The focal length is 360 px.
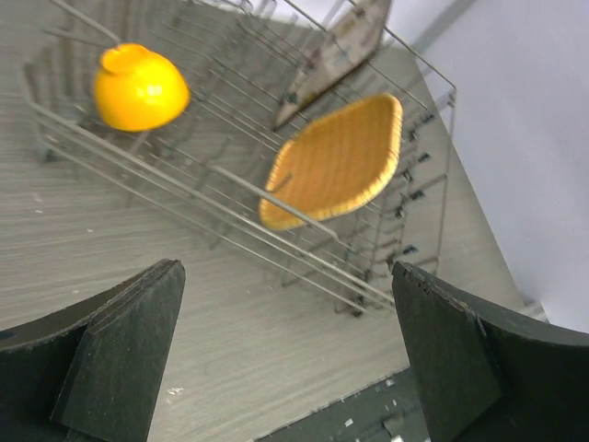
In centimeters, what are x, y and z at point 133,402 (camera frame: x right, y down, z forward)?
(-4.6, 5.1, 10.2)

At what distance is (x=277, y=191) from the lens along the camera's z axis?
1.635 feet

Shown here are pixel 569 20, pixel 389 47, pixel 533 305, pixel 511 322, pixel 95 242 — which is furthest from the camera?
pixel 389 47

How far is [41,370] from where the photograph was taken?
0.065 metres

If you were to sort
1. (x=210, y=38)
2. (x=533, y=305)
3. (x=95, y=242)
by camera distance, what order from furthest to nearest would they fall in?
(x=533, y=305), (x=210, y=38), (x=95, y=242)

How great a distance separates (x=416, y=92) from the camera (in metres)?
0.903

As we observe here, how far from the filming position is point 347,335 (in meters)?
0.541

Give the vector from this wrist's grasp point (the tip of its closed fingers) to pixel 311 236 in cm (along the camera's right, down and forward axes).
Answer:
(2.9, 0.3, 42.4)

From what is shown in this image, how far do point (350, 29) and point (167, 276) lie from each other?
52.7cm

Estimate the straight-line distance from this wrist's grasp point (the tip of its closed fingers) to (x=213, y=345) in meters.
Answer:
0.337

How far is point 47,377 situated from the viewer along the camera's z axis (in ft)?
0.217

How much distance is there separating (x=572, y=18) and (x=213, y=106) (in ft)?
2.373

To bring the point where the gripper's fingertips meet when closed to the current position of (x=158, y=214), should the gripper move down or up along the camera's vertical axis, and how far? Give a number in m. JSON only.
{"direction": "up", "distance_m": 0.030}

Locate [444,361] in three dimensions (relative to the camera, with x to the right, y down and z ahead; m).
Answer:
(0.042, 0.039, 0.100)

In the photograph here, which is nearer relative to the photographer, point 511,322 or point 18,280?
point 511,322

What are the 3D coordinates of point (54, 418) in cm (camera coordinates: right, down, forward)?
(-4.6, 3.8, 6.9)

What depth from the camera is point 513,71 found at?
801mm

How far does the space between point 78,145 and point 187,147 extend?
0.137 metres

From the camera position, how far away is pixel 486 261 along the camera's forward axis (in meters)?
0.784

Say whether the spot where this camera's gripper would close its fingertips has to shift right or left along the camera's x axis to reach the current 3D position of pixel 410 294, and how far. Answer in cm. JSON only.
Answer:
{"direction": "right", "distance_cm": 4.4}

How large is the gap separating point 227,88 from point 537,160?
0.669 meters

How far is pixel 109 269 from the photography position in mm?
419

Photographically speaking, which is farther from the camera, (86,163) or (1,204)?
(86,163)

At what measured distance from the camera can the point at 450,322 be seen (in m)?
0.096

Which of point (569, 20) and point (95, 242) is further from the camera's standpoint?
point (569, 20)

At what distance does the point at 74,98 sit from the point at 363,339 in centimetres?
53.1

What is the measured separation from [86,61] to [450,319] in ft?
1.884
